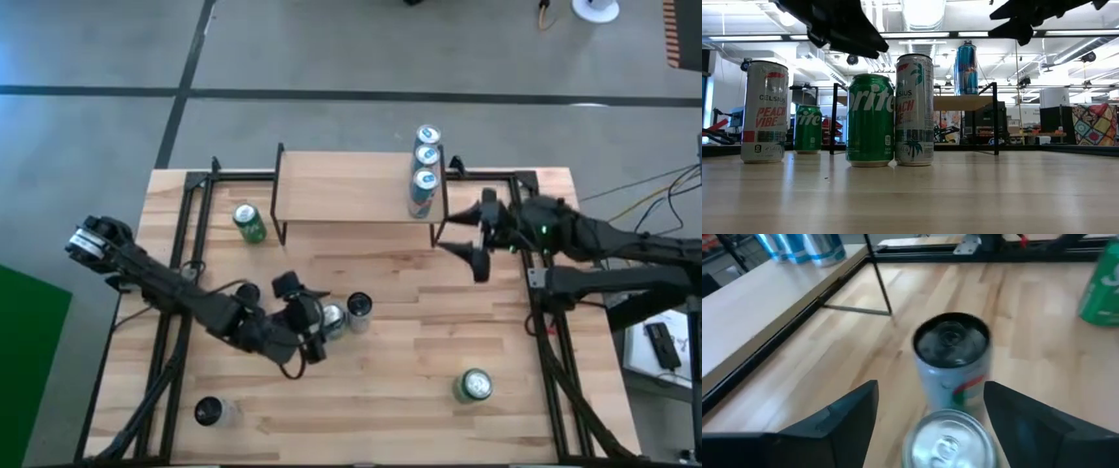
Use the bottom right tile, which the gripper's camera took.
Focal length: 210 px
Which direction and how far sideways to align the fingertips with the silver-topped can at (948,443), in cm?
right by 1.2 centimeters

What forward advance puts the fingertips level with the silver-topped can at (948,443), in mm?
6 millimeters

